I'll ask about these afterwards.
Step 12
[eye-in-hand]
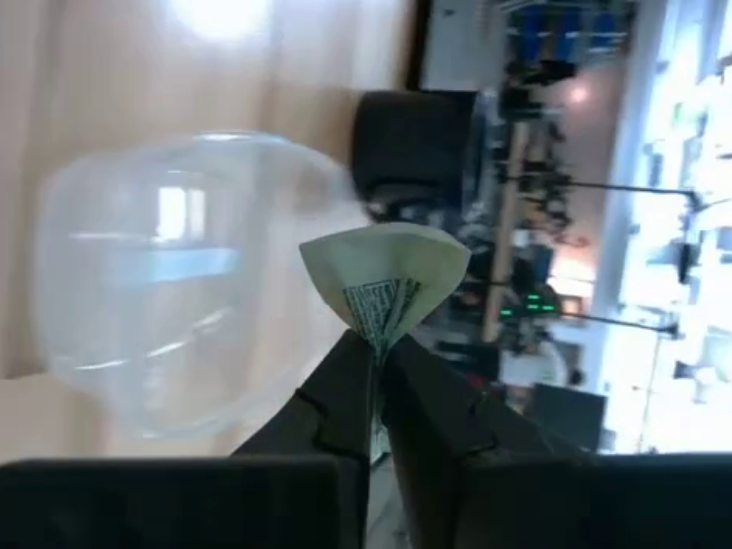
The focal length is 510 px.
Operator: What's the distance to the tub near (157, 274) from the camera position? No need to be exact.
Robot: about 0.2 metres
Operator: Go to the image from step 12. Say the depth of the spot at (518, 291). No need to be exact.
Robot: about 2.9 metres
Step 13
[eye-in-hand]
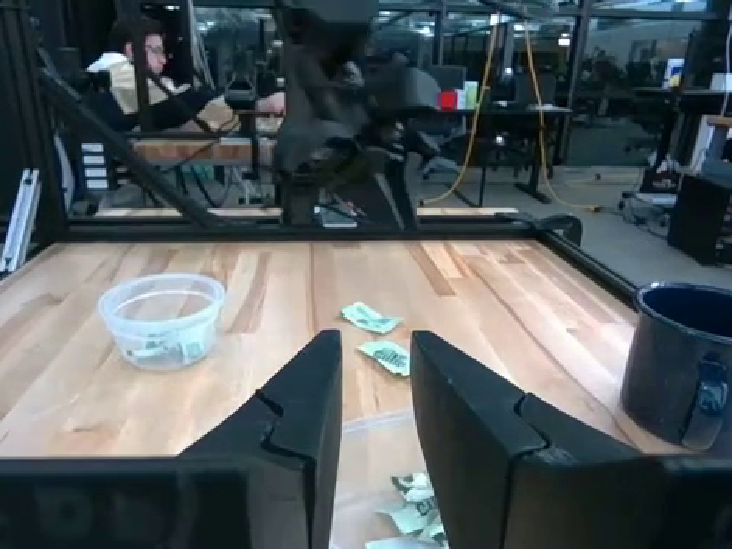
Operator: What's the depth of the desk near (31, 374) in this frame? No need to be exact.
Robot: about 0.4 metres
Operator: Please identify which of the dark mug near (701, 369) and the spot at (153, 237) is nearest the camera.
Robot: the dark mug near (701, 369)
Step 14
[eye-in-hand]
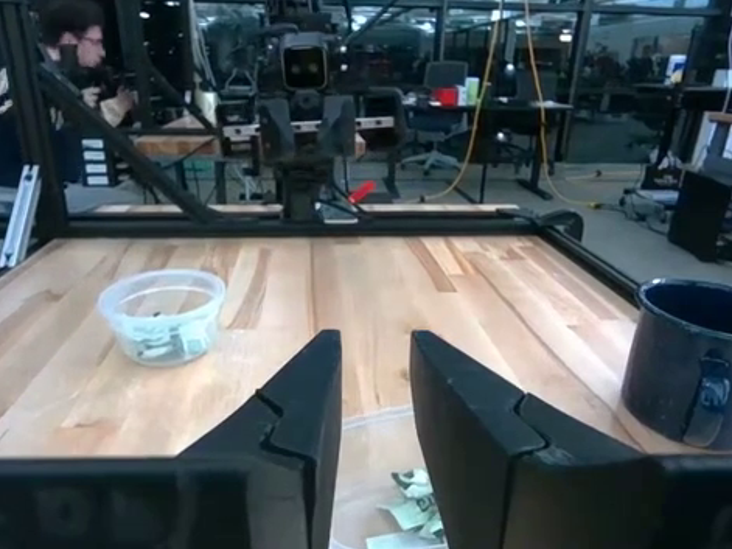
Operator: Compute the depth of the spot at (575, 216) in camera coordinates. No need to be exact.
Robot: about 0.8 metres
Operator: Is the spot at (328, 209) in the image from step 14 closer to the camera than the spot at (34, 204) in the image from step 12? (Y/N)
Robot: N
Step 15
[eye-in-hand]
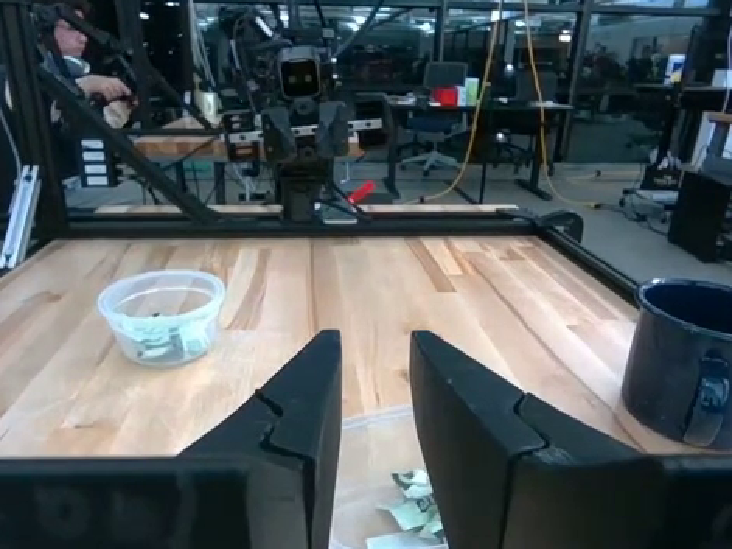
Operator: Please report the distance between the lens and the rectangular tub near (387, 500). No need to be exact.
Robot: about 0.3 metres
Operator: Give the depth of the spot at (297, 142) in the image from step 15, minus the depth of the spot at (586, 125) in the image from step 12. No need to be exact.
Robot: -2.9 metres
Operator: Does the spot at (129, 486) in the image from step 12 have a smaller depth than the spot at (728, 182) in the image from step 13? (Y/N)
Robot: Y
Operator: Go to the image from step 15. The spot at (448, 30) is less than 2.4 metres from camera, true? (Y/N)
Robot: N
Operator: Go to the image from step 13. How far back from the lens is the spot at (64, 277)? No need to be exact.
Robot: about 0.6 metres
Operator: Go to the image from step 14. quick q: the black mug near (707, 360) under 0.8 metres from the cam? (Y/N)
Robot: Y
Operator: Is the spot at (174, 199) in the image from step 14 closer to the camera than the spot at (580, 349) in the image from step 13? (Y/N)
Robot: N
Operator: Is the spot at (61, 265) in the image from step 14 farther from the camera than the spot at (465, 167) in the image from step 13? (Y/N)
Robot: N
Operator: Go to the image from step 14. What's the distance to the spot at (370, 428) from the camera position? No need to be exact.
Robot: about 0.4 metres
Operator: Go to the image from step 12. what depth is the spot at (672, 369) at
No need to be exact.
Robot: about 3.2 metres
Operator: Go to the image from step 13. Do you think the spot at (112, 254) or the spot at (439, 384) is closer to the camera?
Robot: the spot at (439, 384)
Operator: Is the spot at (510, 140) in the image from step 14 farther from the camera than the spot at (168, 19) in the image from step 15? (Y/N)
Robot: Y
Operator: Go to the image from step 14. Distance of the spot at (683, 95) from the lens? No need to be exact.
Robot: about 3.5 metres
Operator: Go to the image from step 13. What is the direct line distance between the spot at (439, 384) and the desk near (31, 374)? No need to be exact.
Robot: about 0.4 metres
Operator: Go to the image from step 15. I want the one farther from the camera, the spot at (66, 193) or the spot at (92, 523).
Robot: the spot at (66, 193)
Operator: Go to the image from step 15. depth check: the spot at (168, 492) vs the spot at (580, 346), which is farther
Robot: the spot at (580, 346)
